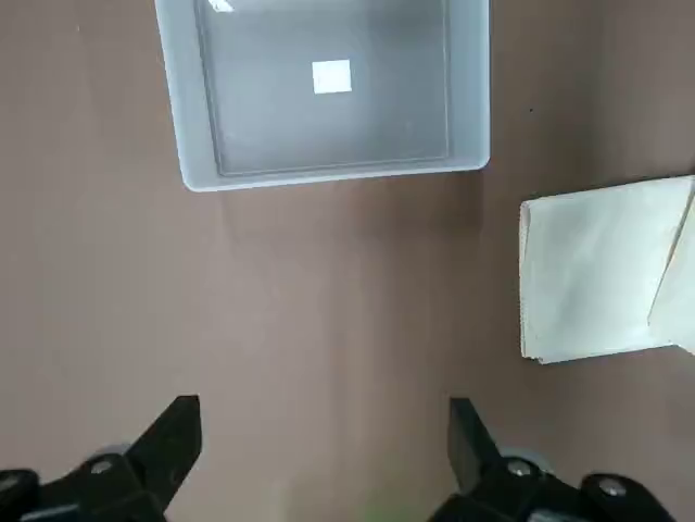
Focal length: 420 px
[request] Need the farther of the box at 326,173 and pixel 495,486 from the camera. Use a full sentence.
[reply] Of the box at 326,173 and pixel 495,486, the one with the larger depth is the box at 326,173.
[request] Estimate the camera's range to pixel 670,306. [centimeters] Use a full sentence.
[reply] Relative to the camera, pixel 670,306 sits at a depth of 58.7 cm.
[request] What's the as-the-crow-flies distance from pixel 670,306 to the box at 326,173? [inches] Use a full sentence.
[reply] The estimated distance from the box at 326,173 to pixel 670,306 is 20.3 in.
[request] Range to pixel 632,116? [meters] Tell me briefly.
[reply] The range from the camera to pixel 632,116 is 0.543 m.
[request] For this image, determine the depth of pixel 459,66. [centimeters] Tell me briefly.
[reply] The depth of pixel 459,66 is 48.9 cm.
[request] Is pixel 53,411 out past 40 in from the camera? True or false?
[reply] False.
